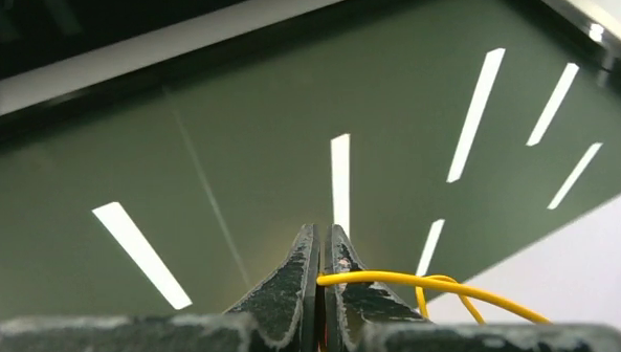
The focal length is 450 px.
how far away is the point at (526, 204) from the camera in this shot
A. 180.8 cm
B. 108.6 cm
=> B.
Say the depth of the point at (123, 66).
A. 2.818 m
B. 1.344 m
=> B.
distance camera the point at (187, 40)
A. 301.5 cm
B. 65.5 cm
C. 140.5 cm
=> C.
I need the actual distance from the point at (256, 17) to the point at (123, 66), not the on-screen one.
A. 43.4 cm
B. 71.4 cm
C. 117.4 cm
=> A.
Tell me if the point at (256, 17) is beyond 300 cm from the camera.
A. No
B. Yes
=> A.
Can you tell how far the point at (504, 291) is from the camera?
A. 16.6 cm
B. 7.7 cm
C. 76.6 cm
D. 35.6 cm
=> C.
